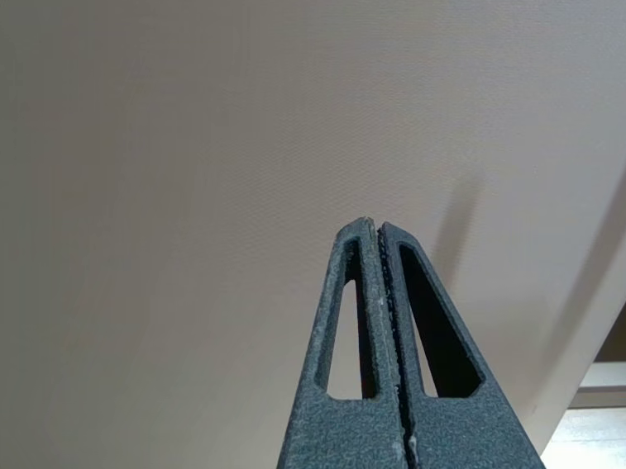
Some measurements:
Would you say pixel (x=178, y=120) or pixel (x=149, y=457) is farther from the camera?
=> Pixel (x=149, y=457).
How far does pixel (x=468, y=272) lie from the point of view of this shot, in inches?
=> About 22.5 inches.
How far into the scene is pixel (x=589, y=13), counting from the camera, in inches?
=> About 16.3 inches.
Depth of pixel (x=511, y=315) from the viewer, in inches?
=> About 24.4 inches.
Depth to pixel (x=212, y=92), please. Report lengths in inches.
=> About 17.1 inches.
